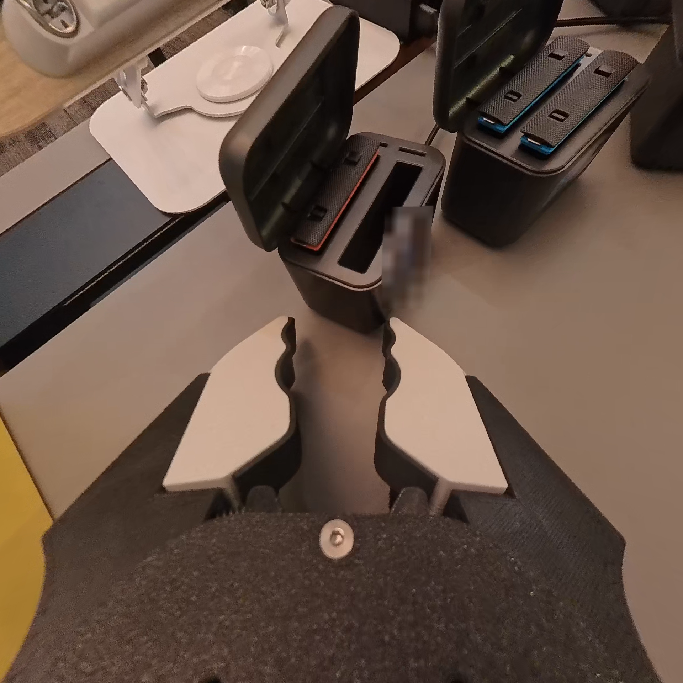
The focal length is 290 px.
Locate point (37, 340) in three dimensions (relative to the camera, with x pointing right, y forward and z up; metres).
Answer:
(-0.199, 0.188, 0.001)

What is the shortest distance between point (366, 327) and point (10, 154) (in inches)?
92.88

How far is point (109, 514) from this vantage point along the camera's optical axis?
55 mm

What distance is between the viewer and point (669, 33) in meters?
0.148

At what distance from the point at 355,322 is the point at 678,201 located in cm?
18.3

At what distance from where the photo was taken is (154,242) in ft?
0.638

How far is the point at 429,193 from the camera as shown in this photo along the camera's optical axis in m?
0.116

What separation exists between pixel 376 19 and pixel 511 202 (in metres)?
0.225

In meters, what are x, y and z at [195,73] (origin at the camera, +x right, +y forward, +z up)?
(-0.119, 0.234, 0.219)

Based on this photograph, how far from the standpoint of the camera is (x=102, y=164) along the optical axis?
0.225 m

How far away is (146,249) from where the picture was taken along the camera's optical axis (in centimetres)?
19.4

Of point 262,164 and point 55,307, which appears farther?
point 55,307

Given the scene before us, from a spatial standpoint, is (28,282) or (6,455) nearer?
(6,455)

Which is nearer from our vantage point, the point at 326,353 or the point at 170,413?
the point at 170,413

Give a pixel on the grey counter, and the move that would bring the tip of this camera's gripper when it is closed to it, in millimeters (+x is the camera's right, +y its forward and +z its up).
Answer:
(536, 351), offset (94, -6, -14)

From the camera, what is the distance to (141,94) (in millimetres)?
202

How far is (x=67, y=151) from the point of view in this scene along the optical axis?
23.7 cm

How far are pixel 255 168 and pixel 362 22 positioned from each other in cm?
26.3
